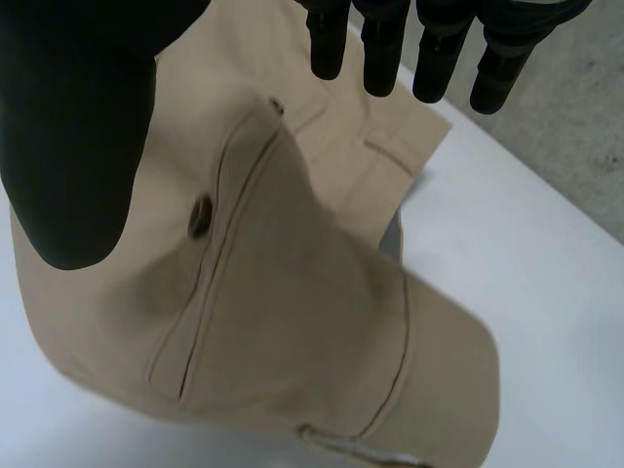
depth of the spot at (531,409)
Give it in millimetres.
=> 242
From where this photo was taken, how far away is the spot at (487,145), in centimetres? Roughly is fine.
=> 59
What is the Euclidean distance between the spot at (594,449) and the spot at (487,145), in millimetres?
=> 448
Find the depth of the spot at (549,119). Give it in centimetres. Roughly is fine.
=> 57
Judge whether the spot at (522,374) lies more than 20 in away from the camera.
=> No.
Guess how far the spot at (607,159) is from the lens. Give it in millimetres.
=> 532
